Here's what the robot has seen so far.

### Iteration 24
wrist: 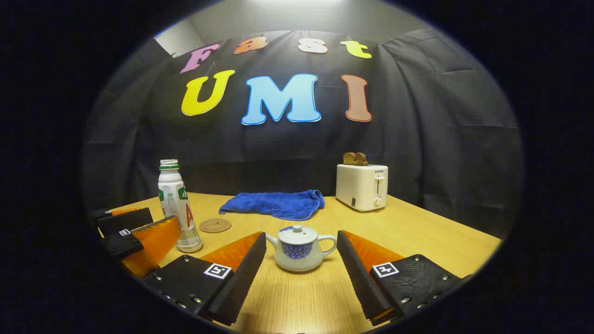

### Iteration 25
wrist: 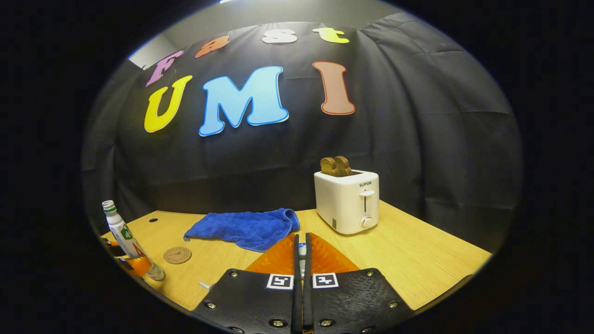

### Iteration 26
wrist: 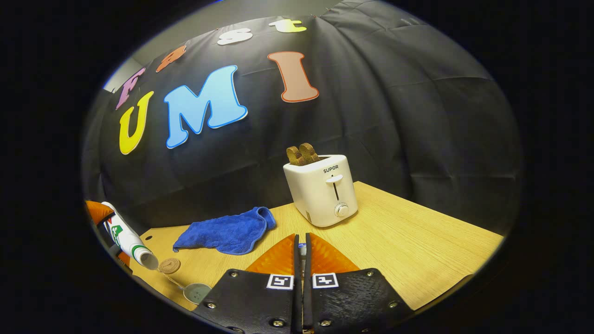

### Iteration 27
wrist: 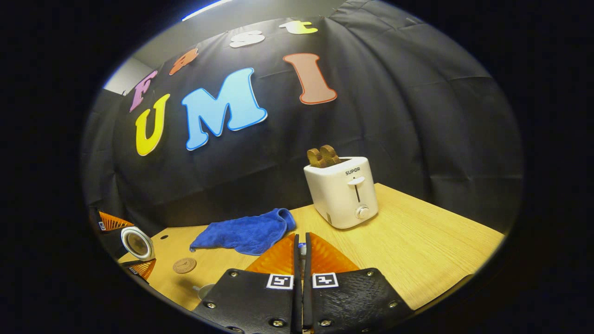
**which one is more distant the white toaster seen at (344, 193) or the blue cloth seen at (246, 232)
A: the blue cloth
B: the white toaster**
A

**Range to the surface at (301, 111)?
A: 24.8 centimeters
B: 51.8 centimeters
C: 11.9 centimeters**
B

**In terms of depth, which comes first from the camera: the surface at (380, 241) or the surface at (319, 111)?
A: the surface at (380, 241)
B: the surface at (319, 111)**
A

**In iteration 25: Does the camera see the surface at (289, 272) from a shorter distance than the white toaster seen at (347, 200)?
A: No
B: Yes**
B

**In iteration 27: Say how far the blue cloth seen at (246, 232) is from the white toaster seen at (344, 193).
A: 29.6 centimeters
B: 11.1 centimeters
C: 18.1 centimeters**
A

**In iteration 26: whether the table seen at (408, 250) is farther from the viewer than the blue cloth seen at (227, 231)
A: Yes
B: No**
B

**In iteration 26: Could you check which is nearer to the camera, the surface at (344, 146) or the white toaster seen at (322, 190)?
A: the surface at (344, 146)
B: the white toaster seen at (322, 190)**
B

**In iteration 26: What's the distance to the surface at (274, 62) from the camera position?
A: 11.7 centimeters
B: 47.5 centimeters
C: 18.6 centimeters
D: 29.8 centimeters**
B

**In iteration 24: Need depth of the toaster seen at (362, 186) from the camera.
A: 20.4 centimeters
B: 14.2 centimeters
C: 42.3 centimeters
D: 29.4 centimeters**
C

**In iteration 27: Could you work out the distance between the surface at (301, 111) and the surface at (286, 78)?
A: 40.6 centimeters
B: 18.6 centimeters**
B

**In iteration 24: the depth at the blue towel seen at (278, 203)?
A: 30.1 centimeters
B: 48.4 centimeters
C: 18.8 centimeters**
B

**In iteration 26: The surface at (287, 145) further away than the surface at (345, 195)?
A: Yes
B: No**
A

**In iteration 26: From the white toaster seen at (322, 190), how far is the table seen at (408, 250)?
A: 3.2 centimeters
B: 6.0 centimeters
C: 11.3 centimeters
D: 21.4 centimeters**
D

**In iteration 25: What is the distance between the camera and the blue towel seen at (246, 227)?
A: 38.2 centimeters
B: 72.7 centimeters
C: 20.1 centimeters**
A

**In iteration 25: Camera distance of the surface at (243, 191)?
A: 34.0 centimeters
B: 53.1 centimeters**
B

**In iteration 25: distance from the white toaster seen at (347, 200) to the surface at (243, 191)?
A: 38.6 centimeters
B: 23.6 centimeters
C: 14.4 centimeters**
A

